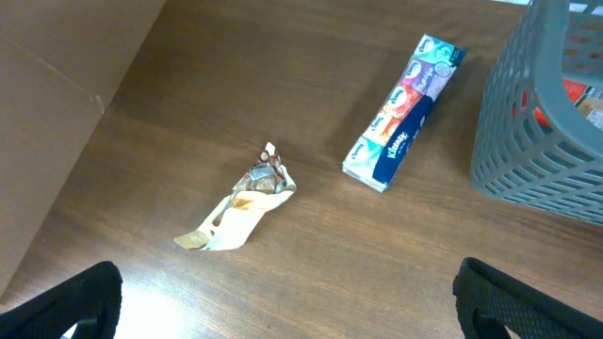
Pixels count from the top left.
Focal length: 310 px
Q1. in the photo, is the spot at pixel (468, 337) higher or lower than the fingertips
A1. The spot at pixel (468, 337) is lower in the photo.

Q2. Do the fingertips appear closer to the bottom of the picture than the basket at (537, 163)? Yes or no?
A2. Yes.

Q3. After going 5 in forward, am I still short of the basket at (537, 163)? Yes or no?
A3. Yes

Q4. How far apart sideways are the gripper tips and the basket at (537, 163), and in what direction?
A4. Best guess: 22.4 cm to the right.

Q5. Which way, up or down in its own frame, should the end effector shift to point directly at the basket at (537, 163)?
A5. It's down in the gripper's frame.

